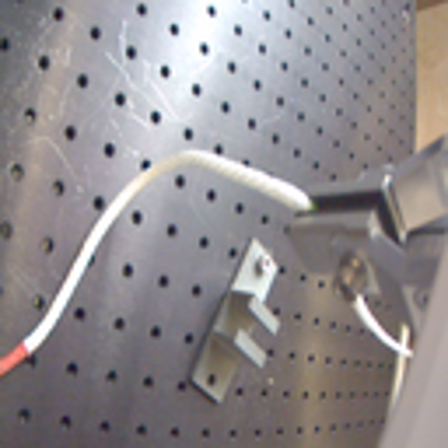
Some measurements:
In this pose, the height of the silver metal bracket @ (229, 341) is 2.9 centimetres.
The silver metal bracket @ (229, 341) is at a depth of 23.3 centimetres.
